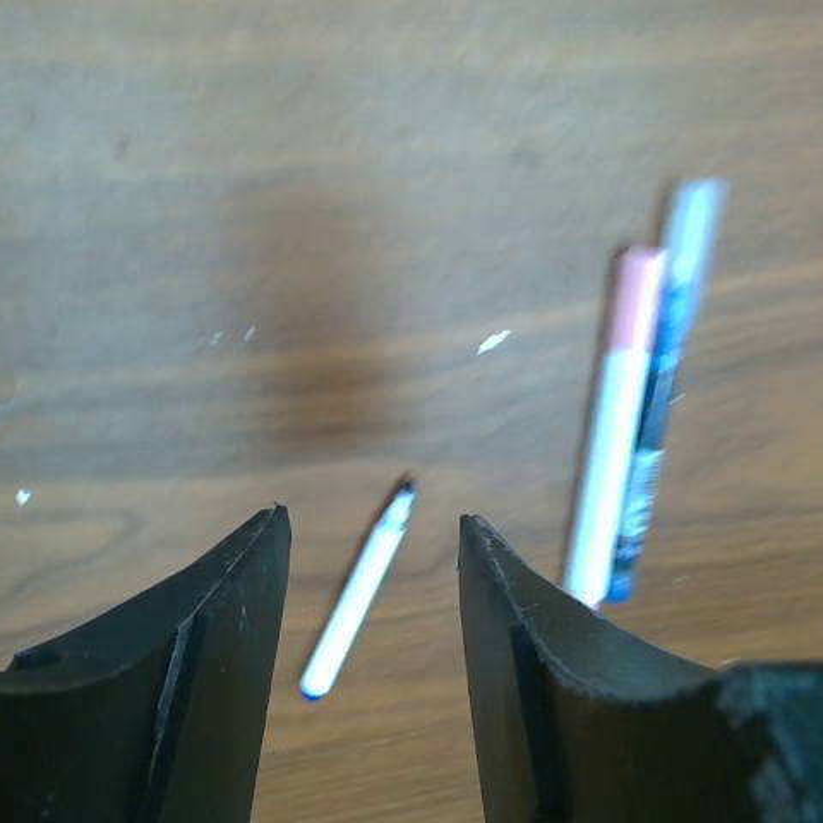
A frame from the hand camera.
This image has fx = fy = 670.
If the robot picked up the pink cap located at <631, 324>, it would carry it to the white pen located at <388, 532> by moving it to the left in the frame.
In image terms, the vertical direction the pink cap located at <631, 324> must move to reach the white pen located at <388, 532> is down.
